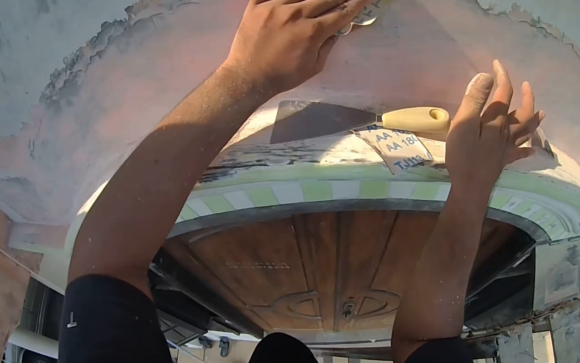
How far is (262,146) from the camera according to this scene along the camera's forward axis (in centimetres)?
31.7

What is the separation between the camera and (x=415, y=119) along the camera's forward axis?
282mm

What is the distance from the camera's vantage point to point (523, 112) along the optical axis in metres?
0.22

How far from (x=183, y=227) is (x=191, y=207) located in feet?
0.31

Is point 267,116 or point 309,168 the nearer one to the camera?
point 309,168

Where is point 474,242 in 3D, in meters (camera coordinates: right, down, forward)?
(0.199, 0.064, 0.248)

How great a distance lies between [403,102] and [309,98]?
124 mm

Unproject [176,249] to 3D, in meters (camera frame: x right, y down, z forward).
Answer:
(-0.440, 0.252, 0.986)

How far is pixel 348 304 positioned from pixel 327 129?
1.40 meters

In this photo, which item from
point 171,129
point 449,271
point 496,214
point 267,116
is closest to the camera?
point 171,129

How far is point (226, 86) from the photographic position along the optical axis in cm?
25.2

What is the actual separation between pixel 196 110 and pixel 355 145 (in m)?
0.17

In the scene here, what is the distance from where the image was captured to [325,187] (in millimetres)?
483

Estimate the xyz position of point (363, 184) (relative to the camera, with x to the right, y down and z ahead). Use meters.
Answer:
(0.126, 0.004, 0.468)

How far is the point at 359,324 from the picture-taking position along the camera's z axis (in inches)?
79.77

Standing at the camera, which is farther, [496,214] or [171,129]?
[496,214]

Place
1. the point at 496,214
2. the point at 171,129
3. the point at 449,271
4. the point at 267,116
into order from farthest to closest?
the point at 496,214, the point at 267,116, the point at 449,271, the point at 171,129

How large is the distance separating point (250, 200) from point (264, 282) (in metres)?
0.80

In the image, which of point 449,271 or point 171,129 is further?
point 449,271

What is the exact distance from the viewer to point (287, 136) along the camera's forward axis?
31.7 centimetres

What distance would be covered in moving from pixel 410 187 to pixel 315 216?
33.1 centimetres

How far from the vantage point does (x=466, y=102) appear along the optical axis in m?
0.21

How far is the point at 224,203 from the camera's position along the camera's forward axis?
1.746 feet
